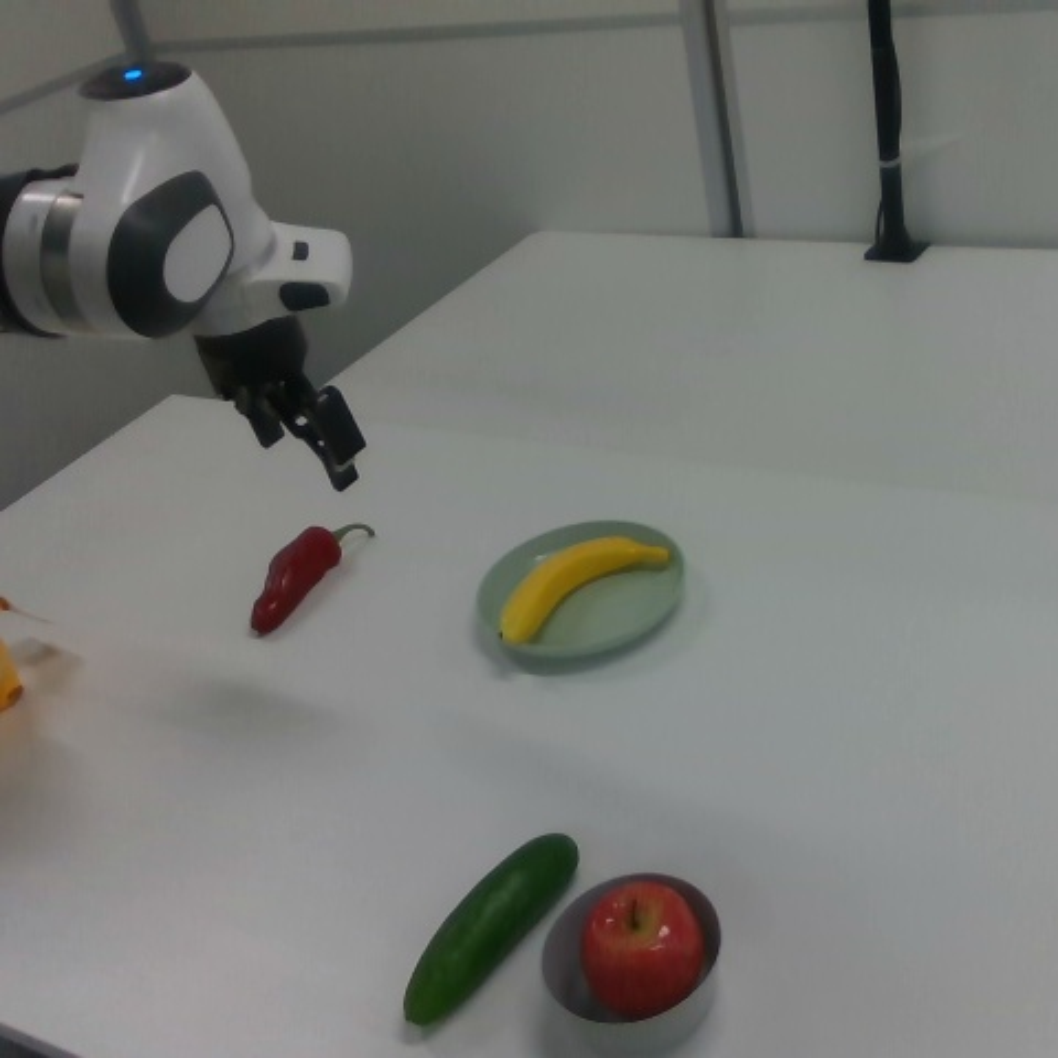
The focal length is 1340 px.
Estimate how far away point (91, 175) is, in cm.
81.7
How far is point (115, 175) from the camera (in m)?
0.816
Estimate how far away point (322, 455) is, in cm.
104.1
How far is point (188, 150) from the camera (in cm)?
84.9
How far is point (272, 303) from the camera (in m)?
0.945
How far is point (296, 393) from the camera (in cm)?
101.3
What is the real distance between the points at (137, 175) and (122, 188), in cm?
1.4
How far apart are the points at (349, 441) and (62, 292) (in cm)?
26.2
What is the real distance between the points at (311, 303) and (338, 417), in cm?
9.8
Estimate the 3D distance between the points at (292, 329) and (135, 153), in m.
0.194
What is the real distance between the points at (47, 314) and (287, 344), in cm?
19.0
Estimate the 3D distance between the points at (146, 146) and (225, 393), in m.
0.292
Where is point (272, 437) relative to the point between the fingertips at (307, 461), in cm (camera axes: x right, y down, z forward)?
-3.4, -2.1, 1.6
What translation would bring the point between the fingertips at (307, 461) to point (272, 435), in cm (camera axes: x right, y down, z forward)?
-3.4, -2.3, 1.5
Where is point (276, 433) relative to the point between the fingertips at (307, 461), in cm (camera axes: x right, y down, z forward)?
-3.1, -2.5, 1.8
